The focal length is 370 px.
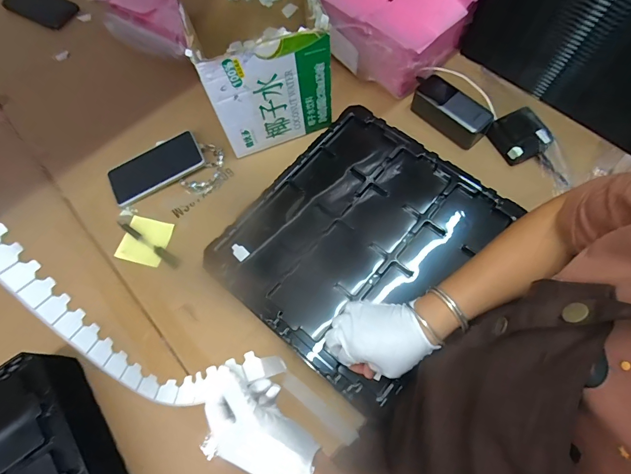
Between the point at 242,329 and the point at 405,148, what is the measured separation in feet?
1.282

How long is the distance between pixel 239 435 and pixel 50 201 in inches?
20.40

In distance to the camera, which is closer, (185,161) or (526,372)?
(526,372)

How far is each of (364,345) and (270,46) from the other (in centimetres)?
39.6

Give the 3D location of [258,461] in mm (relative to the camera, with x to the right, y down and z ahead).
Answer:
(-53, 209, 342)

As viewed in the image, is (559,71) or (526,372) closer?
(526,372)

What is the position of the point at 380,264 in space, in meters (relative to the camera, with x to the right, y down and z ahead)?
(0.096, 0.042, 0.544)

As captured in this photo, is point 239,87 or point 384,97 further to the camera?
point 384,97

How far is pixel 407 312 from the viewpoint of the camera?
1.431 ft

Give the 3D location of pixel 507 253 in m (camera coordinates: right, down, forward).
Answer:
(0.217, 0.019, 0.414)

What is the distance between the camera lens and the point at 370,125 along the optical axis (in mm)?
627

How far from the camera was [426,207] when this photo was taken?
567 millimetres

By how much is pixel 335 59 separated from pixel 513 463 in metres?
0.686

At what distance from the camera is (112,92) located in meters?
0.724

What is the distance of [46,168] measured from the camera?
26.08 inches

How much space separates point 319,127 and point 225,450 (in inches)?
20.16

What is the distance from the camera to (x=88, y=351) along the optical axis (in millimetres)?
350

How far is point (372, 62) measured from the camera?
644 mm

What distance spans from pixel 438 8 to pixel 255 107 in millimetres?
338

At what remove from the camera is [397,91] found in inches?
26.48

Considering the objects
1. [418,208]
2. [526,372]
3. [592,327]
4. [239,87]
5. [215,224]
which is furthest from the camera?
[215,224]

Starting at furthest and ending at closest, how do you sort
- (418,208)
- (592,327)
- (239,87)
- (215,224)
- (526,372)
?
(215,224) > (418,208) > (239,87) > (526,372) > (592,327)

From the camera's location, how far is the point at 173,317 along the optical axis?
557 millimetres
